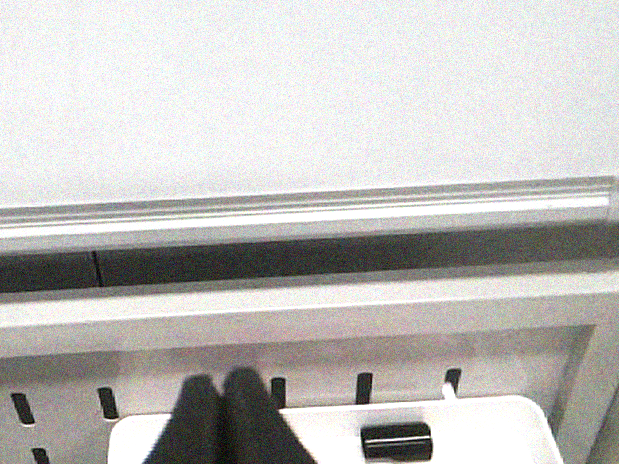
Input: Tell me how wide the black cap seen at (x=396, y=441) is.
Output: Side to side, the width of the black cap seen at (x=396, y=441) is about 1.8 cm.
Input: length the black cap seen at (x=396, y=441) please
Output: Physically, the black cap seen at (x=396, y=441) is about 3.4 cm in length.
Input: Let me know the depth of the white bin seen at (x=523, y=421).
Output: From the viewpoint of this photo, the white bin seen at (x=523, y=421) is 33.3 cm away.
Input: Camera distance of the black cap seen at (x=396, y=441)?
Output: In this image, the depth of the black cap seen at (x=396, y=441) is roughly 33.0 cm.
